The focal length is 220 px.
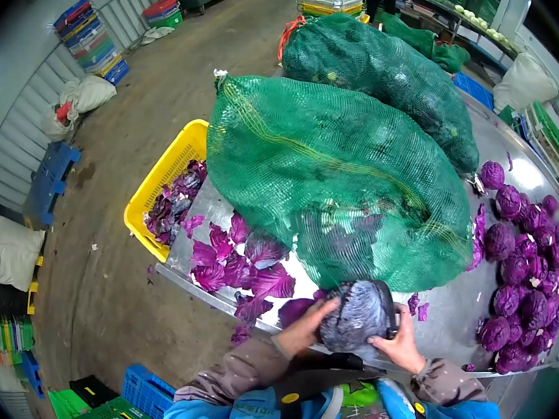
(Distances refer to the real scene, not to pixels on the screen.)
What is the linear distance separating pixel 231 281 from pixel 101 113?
2824 millimetres

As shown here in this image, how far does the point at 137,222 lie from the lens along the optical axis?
33.43 inches

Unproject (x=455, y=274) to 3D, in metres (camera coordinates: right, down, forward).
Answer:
(0.446, 0.159, 0.401)

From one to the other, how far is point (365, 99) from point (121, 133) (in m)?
2.29

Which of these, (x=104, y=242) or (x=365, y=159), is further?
(x=104, y=242)

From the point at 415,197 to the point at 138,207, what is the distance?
104.3 cm

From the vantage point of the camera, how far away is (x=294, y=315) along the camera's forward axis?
1.446 ft

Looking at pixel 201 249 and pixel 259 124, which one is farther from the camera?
pixel 201 249

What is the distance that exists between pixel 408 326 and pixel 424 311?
20.3 cm

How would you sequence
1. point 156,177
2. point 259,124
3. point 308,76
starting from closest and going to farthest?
1. point 259,124
2. point 308,76
3. point 156,177

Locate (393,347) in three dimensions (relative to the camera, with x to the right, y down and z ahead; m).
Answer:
(0.199, 0.236, 0.282)

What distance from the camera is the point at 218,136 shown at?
1.233 feet

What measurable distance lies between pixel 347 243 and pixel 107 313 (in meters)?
1.90

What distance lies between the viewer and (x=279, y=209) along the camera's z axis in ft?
1.42

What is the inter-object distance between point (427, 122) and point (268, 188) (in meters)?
0.46

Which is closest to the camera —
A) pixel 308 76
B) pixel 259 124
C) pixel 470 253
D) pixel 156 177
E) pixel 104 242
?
pixel 259 124

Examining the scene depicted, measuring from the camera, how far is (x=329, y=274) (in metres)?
0.43

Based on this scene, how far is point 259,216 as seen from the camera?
17.43 inches

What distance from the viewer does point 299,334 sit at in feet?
1.12

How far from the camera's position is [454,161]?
495 millimetres

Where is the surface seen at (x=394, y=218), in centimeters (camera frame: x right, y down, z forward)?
(28.9, 2.2, 49.5)

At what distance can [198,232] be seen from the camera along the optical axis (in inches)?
21.11

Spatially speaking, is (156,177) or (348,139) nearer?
(348,139)
